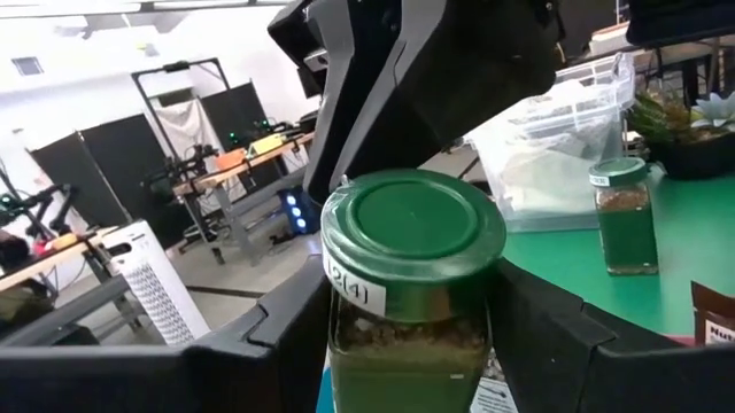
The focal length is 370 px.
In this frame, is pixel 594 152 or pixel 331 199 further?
pixel 594 152

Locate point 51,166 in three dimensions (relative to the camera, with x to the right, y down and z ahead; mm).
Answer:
(-2774, -372, 3186)

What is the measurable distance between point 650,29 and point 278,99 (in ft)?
15.69

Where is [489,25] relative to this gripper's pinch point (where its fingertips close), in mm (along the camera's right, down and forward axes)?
(26, -75, 2)

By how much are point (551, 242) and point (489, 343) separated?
1.380 feet

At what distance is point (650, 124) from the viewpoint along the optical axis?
0.47 metres

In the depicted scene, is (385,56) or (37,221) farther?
(37,221)

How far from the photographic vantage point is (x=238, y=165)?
3.12m

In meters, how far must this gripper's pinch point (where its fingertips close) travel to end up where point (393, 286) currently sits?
0.03

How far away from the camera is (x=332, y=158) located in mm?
120

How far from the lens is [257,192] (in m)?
3.31

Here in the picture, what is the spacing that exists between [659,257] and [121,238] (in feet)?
5.08

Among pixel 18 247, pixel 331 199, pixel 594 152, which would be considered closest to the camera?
pixel 331 199

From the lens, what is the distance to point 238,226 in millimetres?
3129

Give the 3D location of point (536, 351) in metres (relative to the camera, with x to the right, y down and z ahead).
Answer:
(0.033, 0.028, 0.073)

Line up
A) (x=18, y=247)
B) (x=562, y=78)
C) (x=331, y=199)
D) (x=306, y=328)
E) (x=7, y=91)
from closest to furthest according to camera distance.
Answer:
(x=306, y=328), (x=331, y=199), (x=562, y=78), (x=18, y=247), (x=7, y=91)

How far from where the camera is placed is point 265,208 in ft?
11.71

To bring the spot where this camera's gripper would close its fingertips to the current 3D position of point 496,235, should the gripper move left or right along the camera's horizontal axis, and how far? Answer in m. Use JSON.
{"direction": "right", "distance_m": 0.019}

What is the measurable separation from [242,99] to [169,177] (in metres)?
1.23

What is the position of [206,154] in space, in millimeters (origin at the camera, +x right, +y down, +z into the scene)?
(-1418, -478, 3185)

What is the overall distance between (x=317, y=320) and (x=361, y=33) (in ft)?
0.33

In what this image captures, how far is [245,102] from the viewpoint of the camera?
4.05 metres

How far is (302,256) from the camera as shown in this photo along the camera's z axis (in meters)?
3.03

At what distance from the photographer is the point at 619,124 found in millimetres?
395

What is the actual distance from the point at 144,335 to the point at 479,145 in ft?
9.67

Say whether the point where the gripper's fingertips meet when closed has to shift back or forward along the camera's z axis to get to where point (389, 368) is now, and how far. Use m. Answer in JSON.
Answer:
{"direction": "back", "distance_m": 0.021}

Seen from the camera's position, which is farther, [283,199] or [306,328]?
[283,199]
